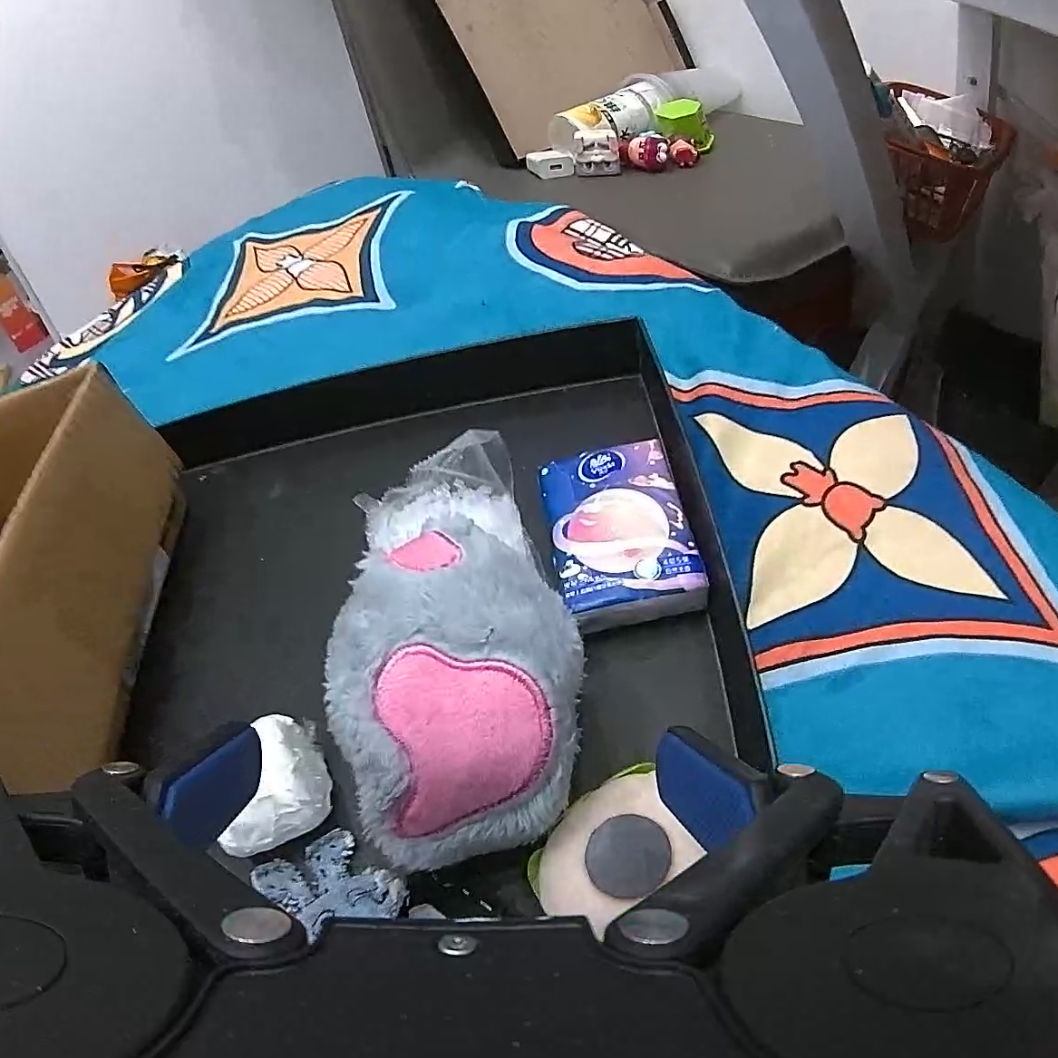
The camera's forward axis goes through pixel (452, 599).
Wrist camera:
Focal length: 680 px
Give three numbers, x, y, z, in millimetres: the position of the blue pack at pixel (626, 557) relative to the camera, with axes x right, y down, z forward.
=> (59, -3, 230)
in camera coordinates (x right, y down, z forward), what is the position of the plush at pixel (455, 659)? use millimetres.
=> (0, 22, 160)
